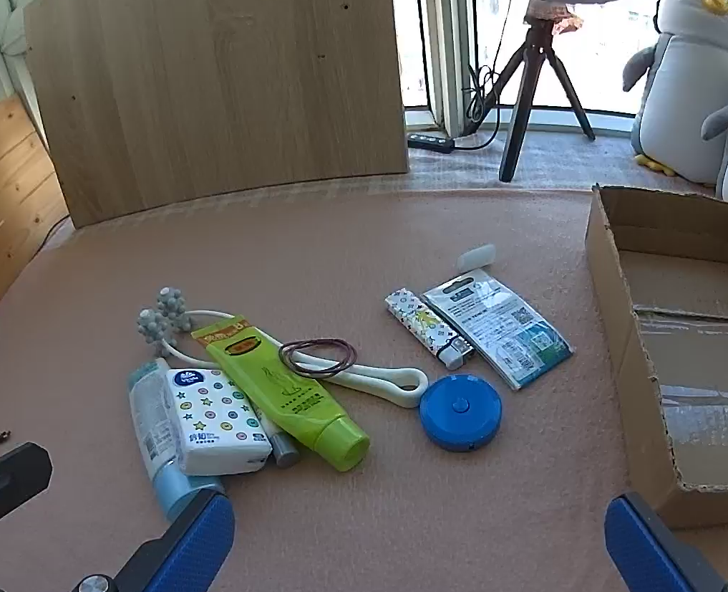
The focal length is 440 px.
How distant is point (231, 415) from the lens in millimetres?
252

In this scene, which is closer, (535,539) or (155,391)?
(535,539)

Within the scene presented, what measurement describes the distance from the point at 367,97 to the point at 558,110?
292mm

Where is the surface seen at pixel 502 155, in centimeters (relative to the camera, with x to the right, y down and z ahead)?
(16.3, -17.7, 50.7)

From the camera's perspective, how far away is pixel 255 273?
40.8cm

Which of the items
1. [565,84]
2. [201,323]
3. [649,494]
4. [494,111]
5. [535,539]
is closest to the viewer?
[649,494]

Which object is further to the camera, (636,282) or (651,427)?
(636,282)

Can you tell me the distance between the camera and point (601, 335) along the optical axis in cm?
28.3

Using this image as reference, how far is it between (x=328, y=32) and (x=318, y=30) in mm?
11

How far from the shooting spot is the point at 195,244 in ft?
1.565

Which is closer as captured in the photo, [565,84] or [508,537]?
[508,537]

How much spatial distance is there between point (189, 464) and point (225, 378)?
7.1cm

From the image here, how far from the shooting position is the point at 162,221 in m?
0.546

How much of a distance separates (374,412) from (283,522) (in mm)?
89

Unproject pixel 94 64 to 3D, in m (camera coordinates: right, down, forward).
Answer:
(-0.380, -0.335, 0.470)

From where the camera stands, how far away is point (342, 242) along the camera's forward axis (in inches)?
16.42

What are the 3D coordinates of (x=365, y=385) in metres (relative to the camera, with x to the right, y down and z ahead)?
(0.001, 0.057, 0.278)

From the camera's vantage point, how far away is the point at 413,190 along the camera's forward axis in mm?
467

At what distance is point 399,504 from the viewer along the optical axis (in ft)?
0.735

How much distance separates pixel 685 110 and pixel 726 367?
32.0 centimetres

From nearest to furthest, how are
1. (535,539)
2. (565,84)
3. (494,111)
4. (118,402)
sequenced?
1. (535,539)
2. (118,402)
3. (565,84)
4. (494,111)

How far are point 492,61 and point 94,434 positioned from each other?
0.583 metres

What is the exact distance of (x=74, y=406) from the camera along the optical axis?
33.1 centimetres
